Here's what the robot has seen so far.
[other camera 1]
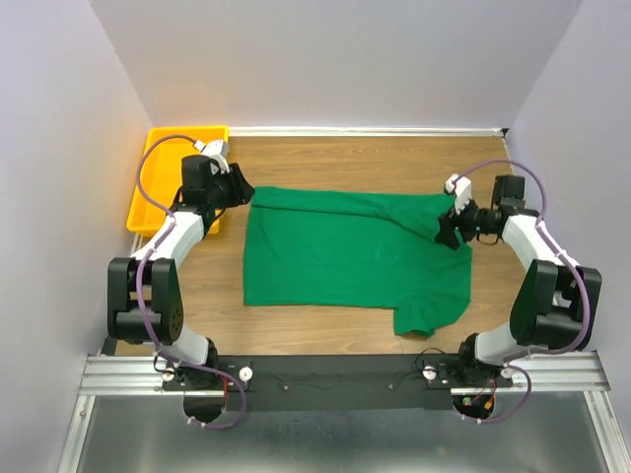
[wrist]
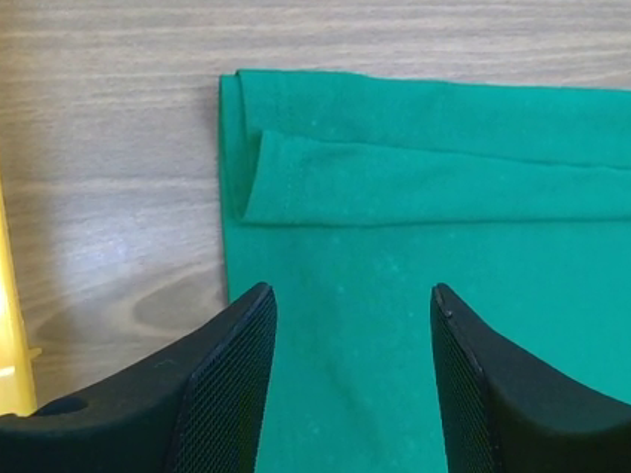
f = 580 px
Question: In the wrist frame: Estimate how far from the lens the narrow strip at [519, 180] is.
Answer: The depth is 30.3cm.

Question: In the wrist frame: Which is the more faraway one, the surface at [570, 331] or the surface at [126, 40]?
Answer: I'd go with the surface at [570, 331].

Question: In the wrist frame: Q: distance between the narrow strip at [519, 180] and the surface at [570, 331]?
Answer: That's roughly 8.8cm.

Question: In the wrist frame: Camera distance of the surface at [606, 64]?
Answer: Estimated at 33.7cm.

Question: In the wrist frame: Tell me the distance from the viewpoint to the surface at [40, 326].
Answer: 24.0cm from the camera.

